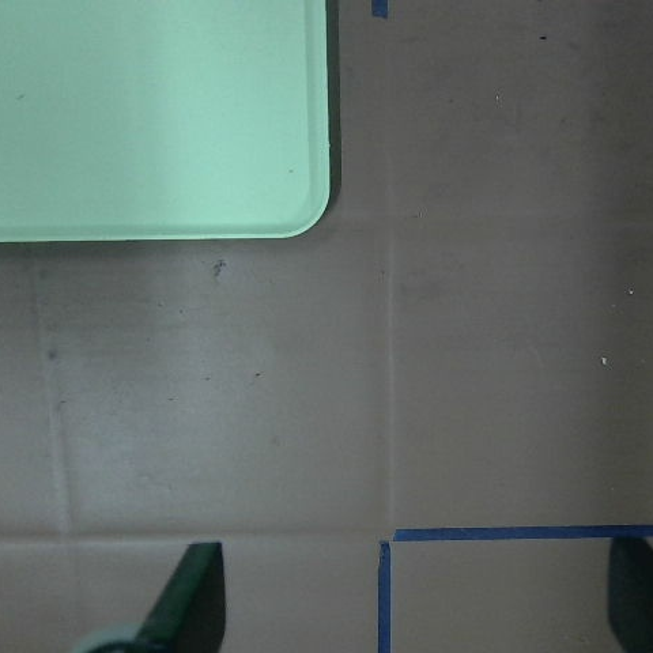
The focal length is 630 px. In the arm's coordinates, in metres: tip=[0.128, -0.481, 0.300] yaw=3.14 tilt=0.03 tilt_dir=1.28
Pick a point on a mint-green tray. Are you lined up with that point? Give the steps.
Mint-green tray: pixel (89, 119)
Spot straight below the gripper: (388, 355)
Error right in the image: about -0.199 m
Error up in the image: about 0.168 m
Image right, in the arm's axes = (cos(yaw), sin(yaw)) = (cos(3.14), sin(3.14)) = (-1.000, 0.002)
Image up, in the arm's axes = (-sin(yaw), cos(yaw)) = (-0.002, -1.000)
Move = error right * image right + error up * image up = -0.199 * (-1.000, 0.002) + 0.168 * (-0.002, -1.000) = (0.199, -0.168) m
New position = tip + move = (0.128, -0.481) + (0.199, -0.168) = (0.327, -0.649) m
Distance to move = sqrt(0.199^2 + (-0.168)^2) = 0.260 m
Lined up (within 0.02 m)? 0.260 >= 0.02, so no
